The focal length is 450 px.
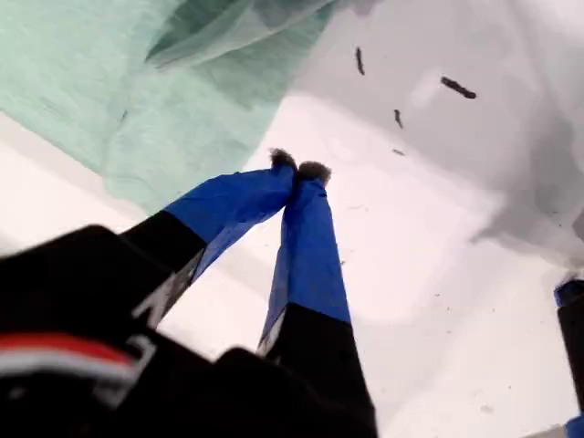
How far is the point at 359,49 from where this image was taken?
0.620ft

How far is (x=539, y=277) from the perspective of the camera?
0.763 ft

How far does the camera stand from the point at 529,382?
28.1cm

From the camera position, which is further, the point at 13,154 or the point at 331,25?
the point at 13,154

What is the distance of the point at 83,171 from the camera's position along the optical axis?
0.33m

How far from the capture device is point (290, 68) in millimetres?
206

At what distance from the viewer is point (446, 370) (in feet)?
0.99

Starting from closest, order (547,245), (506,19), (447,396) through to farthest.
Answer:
(506,19), (547,245), (447,396)

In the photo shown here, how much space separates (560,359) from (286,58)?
22.9 centimetres

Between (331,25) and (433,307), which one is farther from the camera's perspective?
(433,307)

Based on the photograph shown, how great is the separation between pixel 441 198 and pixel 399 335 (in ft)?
0.36

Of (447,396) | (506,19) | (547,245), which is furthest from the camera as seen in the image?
(447,396)

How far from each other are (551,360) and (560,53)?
184mm

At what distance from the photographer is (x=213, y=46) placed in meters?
0.21

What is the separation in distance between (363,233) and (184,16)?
143mm

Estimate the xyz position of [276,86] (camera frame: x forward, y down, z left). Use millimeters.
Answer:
(215, -64, 6)

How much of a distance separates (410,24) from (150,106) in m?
0.14

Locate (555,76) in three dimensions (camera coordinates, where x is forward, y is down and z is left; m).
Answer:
(0.172, -0.054, -0.101)

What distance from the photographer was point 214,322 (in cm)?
37.4

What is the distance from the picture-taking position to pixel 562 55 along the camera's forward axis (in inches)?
6.52

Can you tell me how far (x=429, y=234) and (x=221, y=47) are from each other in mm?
142

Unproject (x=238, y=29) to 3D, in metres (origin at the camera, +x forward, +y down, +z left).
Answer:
(0.198, -0.084, 0.022)
